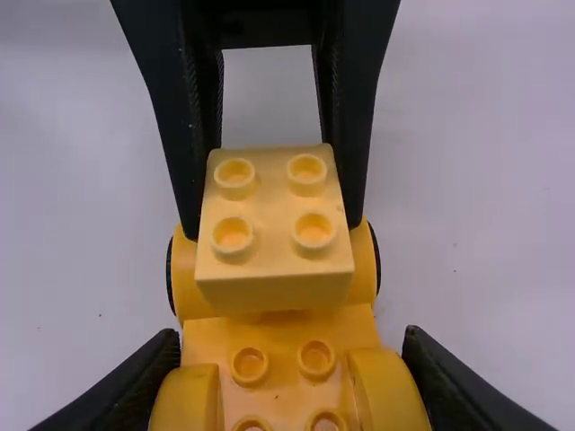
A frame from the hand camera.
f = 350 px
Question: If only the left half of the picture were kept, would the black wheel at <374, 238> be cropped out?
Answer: yes

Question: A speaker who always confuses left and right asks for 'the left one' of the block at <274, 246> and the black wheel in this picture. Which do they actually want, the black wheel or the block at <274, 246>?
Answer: the black wheel

